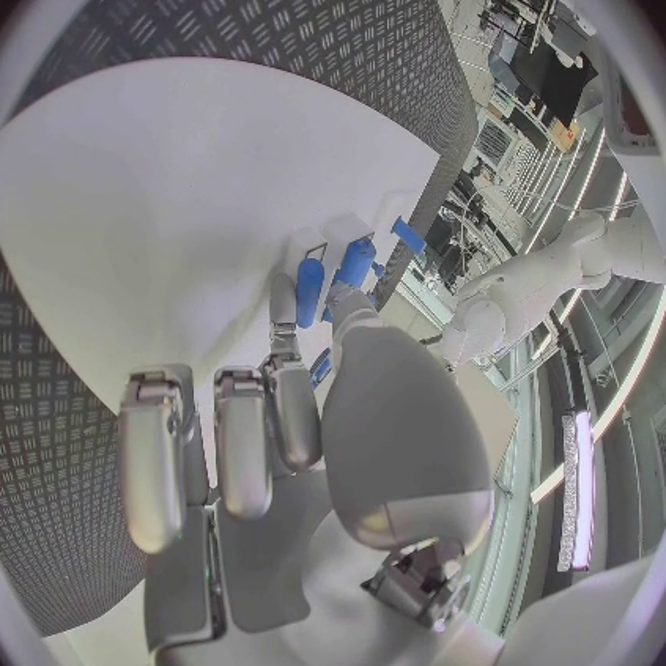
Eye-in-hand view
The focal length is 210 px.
Query: What's the z-distance of the point at [473, 378] from the camera?
(1) 50.1 centimetres
(2) 109.4 centimetres
Result: (2)
Query: Tell which is farther away: the point at [232, 164] or the point at [197, 380].
(1) the point at [232, 164]
(2) the point at [197, 380]
Result: (2)
Query: What's the distance to the point at [317, 197] from the camera position?
(1) 16.3 centimetres
(2) 11.3 centimetres
(3) 7.8 centimetres
Result: (2)
Query: The point at [347, 185] closer than the point at [493, 296]?
(1) No
(2) Yes
Result: (2)
